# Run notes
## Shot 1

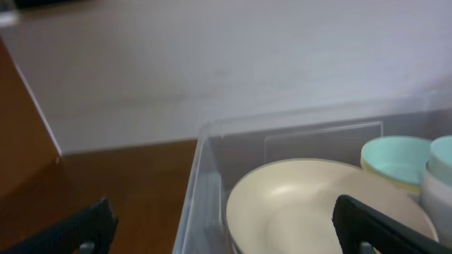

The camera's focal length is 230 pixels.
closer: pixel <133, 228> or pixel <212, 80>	Pixel <133, 228>
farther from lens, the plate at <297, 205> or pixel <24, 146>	Pixel <24, 146>
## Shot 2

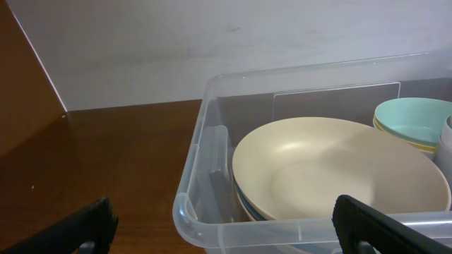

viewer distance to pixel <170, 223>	29 centimetres
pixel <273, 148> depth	32 centimetres
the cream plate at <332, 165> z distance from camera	31 centimetres
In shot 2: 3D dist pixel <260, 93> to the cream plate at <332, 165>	15 centimetres
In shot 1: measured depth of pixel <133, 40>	55 centimetres
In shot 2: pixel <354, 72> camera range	34 centimetres
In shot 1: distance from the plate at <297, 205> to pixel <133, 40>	51 centimetres
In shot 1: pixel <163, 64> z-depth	57 centimetres
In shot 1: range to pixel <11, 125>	57 centimetres
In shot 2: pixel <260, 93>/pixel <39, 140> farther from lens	Pixel <39, 140>
